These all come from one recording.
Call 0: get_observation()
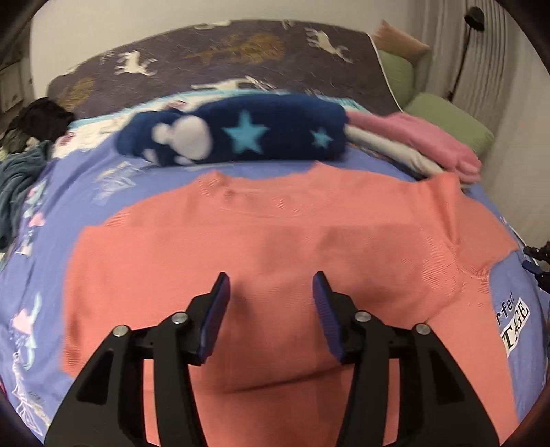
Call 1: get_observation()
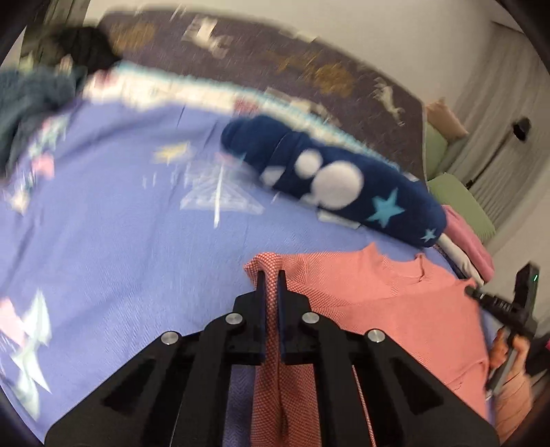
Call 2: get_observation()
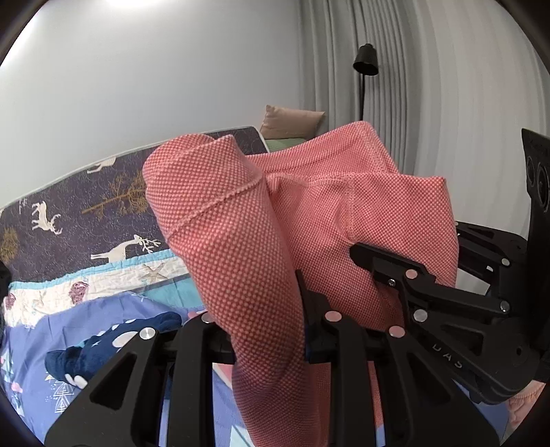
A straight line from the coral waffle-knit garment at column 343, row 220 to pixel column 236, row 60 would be 1359 millimeters long.
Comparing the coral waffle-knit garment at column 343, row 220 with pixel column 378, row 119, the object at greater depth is pixel column 378, row 119.
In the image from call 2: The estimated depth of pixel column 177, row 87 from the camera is 901 millimeters.
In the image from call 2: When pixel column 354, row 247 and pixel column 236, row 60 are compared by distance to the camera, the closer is pixel column 354, row 247.
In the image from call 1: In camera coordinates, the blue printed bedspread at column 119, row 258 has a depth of 148 millimeters.
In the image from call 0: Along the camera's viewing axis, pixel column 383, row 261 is 162 millimeters out.
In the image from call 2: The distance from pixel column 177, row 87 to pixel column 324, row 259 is 1228 millimeters.
